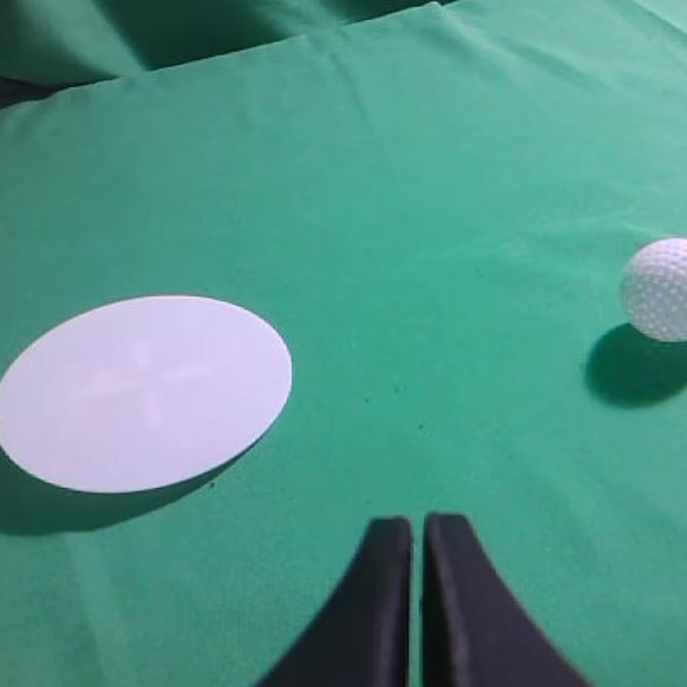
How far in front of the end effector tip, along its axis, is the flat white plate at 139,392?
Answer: 217 millimetres
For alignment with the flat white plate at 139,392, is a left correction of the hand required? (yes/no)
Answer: Yes
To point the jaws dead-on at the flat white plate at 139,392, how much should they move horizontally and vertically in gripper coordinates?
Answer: 115 millimetres left, 63 millimetres down
